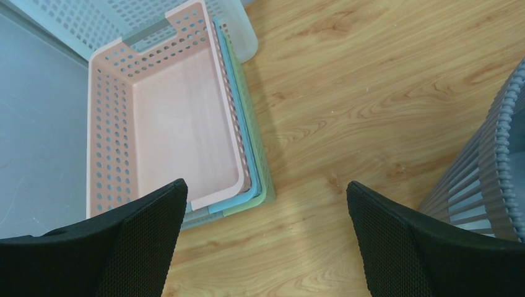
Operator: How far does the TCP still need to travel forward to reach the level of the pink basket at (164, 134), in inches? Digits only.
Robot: 8.4
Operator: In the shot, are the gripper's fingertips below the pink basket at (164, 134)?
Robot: yes
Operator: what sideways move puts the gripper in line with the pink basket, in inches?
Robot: 6.6 left
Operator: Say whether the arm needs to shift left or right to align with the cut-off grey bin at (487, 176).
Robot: right
